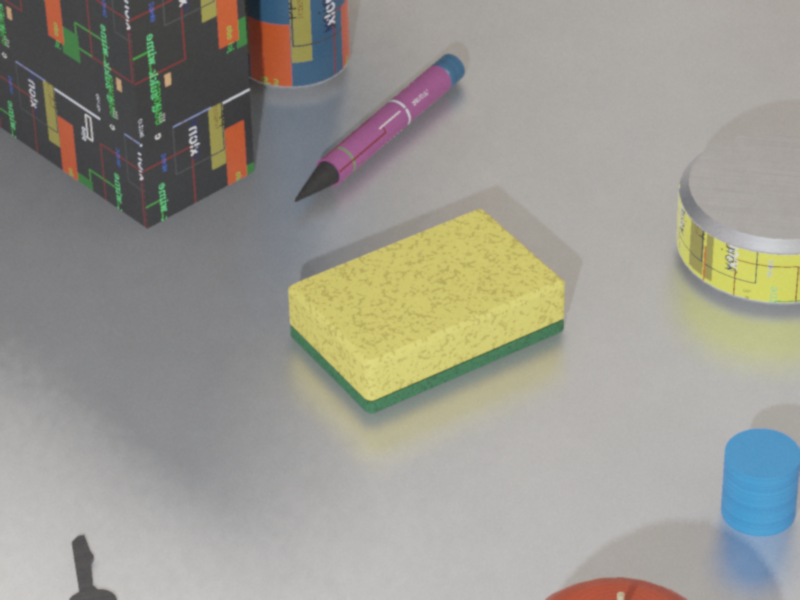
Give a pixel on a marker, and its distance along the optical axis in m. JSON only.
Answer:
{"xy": [384, 125], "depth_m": 1.348}

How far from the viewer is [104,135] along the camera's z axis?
1.30 meters

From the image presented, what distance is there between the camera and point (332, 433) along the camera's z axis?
1.20m

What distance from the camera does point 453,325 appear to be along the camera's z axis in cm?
121.2

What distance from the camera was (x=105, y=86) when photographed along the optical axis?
1.28m

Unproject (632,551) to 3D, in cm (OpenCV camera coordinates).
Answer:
(8.9, 9.6, 114.6)

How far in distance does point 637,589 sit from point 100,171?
0.40m

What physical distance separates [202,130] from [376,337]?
153 millimetres

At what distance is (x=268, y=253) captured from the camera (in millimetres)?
1296

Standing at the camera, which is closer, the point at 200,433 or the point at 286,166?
the point at 200,433

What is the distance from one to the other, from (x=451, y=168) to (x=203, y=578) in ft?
0.92

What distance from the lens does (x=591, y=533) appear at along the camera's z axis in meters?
1.15

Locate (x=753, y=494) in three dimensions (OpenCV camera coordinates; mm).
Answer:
(134, 74, 1139)

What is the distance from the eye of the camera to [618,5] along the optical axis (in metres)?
1.44

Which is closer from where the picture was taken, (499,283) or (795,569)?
(795,569)

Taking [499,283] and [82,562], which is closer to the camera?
[82,562]

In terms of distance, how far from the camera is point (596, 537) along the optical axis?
115.2cm

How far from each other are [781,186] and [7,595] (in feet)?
1.22
